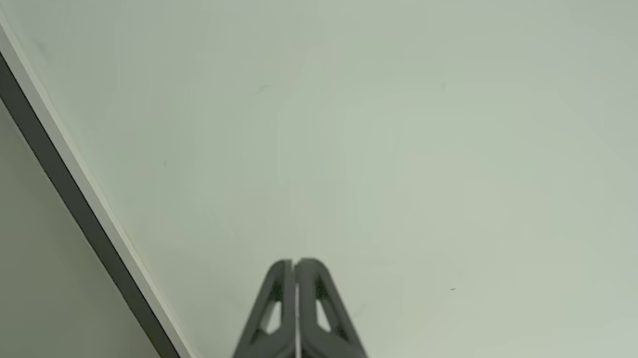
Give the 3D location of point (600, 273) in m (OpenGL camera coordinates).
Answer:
(0.462, -0.156, -0.757)

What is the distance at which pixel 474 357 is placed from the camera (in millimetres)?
859

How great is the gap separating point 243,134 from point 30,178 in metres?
0.341

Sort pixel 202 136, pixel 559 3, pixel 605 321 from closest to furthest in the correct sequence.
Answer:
1. pixel 559 3
2. pixel 202 136
3. pixel 605 321

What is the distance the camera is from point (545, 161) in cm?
67.4

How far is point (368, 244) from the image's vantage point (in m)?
0.749

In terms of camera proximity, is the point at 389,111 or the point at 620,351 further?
the point at 620,351

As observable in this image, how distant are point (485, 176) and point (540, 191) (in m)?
0.088

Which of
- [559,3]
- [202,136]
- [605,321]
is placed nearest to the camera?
[559,3]

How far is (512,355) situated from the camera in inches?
33.54

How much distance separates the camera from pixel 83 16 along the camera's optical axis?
0.599 m

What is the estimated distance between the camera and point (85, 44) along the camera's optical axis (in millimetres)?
615

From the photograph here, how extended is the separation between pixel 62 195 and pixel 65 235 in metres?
0.066

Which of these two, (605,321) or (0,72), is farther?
(605,321)

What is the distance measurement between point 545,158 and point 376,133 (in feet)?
0.794

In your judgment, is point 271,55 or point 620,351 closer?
point 271,55

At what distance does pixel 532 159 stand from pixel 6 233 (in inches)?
29.66

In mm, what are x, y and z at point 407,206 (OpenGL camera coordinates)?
(136, -43, -713)

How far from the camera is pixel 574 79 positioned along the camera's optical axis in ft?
2.035

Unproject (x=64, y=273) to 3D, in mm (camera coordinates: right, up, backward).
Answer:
(-410, -150, -691)

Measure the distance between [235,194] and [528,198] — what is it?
445mm

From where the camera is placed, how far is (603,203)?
2.293ft

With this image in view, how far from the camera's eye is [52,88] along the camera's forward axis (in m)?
0.645
